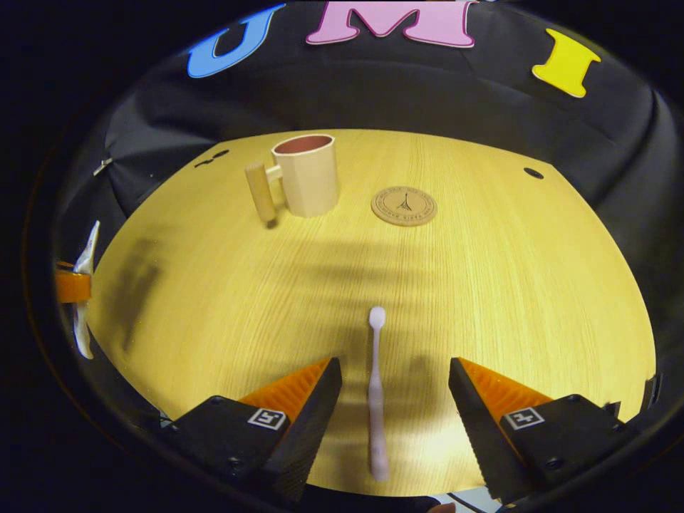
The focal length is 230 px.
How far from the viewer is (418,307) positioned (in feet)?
0.67

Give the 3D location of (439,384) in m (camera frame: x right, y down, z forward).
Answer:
(0.077, 0.125, 0.152)

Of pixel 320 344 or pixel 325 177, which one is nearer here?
pixel 320 344

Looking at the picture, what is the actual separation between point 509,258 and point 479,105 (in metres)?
0.47

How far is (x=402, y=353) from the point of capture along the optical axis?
0.18 m

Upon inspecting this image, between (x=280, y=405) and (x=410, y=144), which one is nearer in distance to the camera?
(x=280, y=405)

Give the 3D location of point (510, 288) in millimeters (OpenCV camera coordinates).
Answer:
(185, 40, 201)

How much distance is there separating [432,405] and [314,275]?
18.7cm

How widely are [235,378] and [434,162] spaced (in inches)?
20.01

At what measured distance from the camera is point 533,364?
0.14 meters

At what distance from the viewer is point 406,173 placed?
370 millimetres

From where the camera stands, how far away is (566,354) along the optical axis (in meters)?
0.13

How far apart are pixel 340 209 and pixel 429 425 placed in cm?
30.8

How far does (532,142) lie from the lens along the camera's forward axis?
1.279 ft

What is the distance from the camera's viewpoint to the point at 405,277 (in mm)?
230

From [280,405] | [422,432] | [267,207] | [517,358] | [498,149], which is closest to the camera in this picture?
[280,405]

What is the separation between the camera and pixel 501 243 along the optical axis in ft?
0.80
